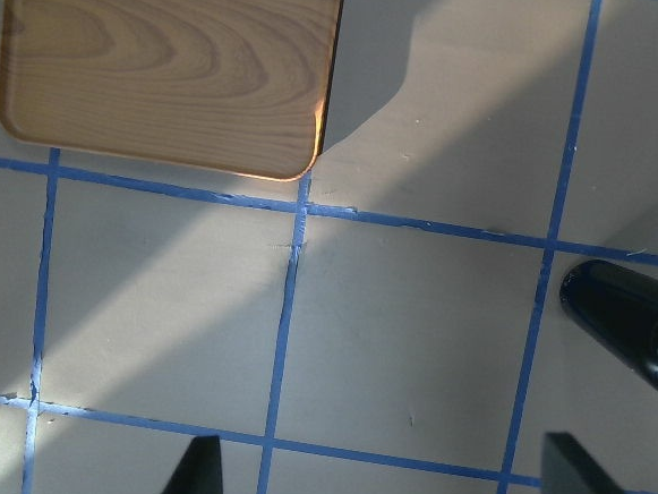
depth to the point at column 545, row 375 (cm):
50.9
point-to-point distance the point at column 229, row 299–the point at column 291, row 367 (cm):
9.1
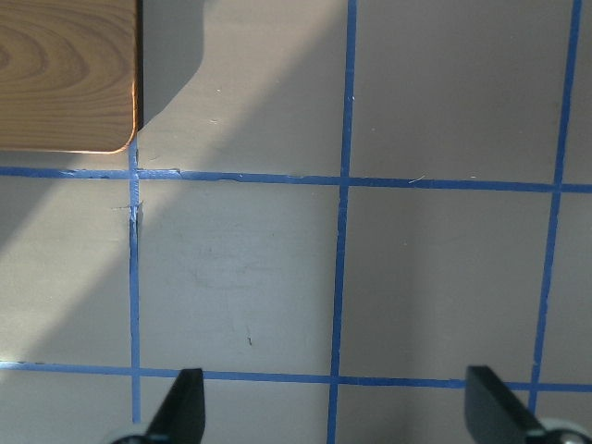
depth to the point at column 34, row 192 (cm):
49.2
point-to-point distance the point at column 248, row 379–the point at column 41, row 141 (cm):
36.4
